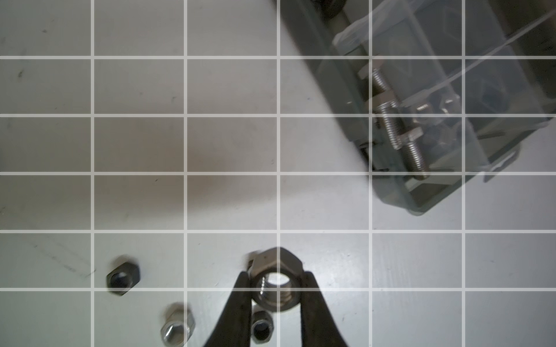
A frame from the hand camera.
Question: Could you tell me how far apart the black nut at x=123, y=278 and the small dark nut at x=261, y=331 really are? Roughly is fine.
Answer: about 5 inches

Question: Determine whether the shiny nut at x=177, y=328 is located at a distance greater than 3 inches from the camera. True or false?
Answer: true

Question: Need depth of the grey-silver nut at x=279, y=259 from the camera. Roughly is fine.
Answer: about 3 inches

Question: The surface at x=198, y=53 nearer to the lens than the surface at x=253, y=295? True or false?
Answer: false

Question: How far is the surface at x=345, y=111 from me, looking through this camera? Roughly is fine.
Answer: about 7 inches

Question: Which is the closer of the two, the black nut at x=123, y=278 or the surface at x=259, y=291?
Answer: the surface at x=259, y=291

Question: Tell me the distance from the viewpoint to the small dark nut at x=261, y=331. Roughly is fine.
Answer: about 7 inches

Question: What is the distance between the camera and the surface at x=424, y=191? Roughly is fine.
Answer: about 7 inches

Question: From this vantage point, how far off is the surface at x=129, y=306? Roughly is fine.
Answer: about 7 inches

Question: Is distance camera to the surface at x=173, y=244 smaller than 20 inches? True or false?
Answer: true

